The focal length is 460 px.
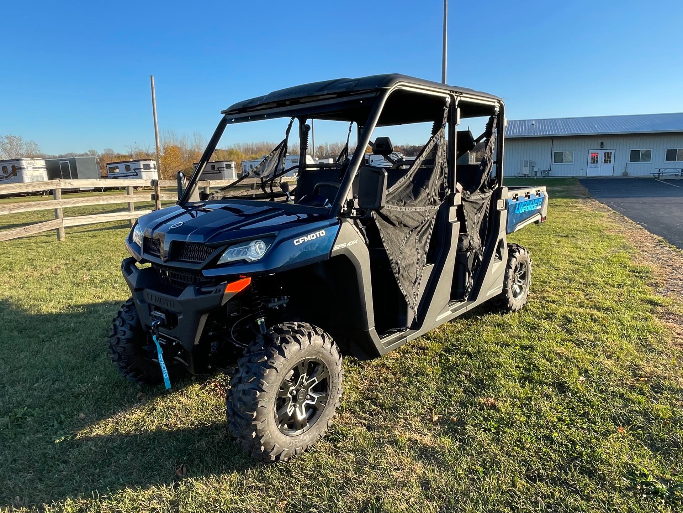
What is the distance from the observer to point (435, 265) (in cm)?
371

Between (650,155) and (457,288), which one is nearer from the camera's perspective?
(457,288)

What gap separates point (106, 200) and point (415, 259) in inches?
430

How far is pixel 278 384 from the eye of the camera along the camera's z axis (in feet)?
8.59

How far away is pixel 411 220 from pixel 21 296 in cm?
561

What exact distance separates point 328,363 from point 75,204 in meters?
10.5

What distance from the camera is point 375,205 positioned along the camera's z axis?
8.79 ft

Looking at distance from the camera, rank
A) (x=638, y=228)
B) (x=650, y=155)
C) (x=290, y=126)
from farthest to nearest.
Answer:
(x=650, y=155), (x=638, y=228), (x=290, y=126)

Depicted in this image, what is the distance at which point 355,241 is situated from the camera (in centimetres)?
290

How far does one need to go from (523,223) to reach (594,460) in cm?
306

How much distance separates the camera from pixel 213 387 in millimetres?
3689

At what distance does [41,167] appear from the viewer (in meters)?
34.9

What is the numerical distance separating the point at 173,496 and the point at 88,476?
581 millimetres

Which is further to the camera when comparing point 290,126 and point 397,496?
point 290,126

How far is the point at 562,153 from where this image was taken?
34.7m

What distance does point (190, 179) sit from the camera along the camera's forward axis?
3.87 metres

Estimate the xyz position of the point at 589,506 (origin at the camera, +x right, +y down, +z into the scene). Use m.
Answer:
(1.29, 1.30, 2.37)

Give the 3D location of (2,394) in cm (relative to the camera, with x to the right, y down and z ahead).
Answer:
(-266, 108, 357)

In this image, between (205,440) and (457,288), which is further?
(457,288)

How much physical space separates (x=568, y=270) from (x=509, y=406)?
179 inches

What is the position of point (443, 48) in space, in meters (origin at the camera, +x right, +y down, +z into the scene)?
(3.57, -7.25, 15.94)

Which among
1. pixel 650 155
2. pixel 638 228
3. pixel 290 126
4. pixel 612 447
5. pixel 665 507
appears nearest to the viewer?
pixel 665 507

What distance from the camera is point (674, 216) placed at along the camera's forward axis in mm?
13055
